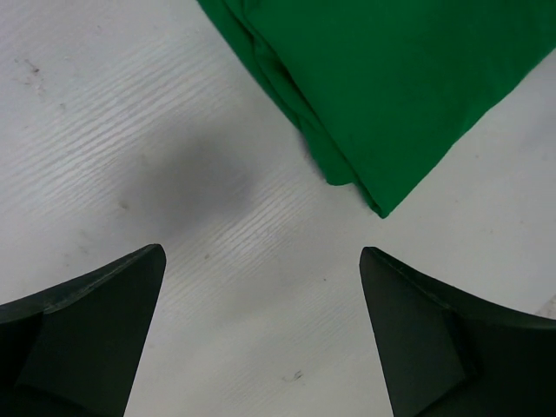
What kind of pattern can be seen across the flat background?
Faint, fine parallel lines

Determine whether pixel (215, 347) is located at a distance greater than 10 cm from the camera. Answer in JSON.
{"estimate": true}

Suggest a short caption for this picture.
Gripper above a folded green cloth

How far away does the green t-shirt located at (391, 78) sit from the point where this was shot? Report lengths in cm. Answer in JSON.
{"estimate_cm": 21.6}

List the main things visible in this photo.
Green cloth, pale surface, two dark gripper fingers

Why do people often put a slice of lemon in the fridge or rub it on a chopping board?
Lemon helps to get rid of unpleasant smells.

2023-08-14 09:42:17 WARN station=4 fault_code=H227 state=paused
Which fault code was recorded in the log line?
The recorded fault code was H227.

